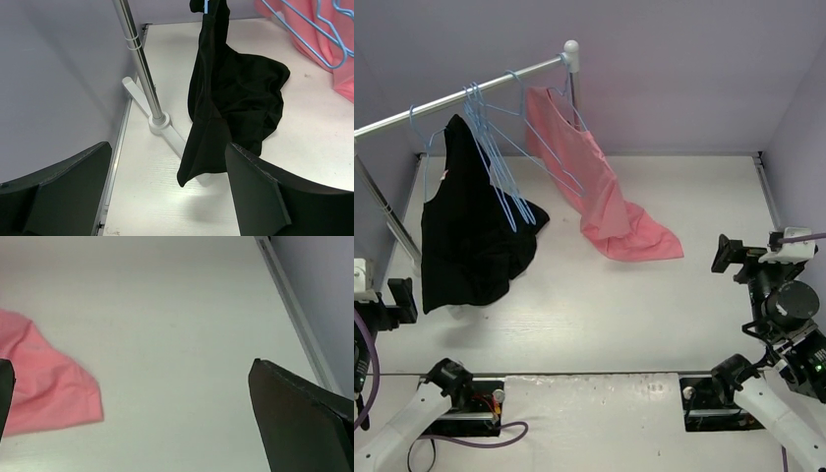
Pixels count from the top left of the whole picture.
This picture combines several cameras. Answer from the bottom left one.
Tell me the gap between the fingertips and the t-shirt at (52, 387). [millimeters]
393 millimeters

